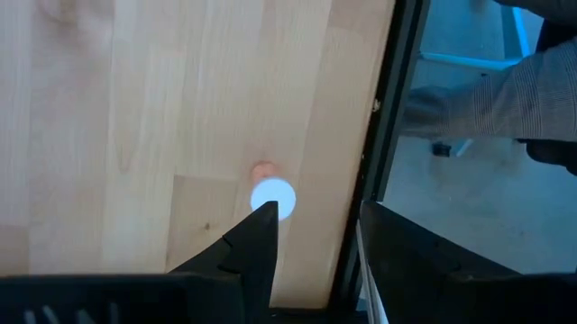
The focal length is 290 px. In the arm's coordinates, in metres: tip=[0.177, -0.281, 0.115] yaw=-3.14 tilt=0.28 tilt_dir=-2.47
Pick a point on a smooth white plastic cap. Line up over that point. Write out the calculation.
Smooth white plastic cap: pixel (273, 189)
Spot straight below the gripper: (286, 180)
Offset right in the picture ~ -0.007 m
Offset up in the picture ~ -0.005 m
Picture right, in the arm's axes = (cos(yaw), sin(yaw)) = (cos(-3.14), sin(-3.14)) = (-1.000, -0.002)
Picture up, in the arm's axes = (-sin(yaw), cos(yaw)) = (0.002, -1.000)
Move = offset right * picture right + offset up * picture up = -0.007 * (-1.000, -0.002) + (-0.005) * (0.002, -1.000) = (0.007, 0.005) m
Target = tip + move = (0.177, -0.281) + (0.007, 0.005) = (0.184, -0.276) m
Length of the move = sqrt(0.007**2 + 0.005**2) = 0.009 m
Lined up before the move (within 0.02 m)? 0.009 < 0.02, so yes
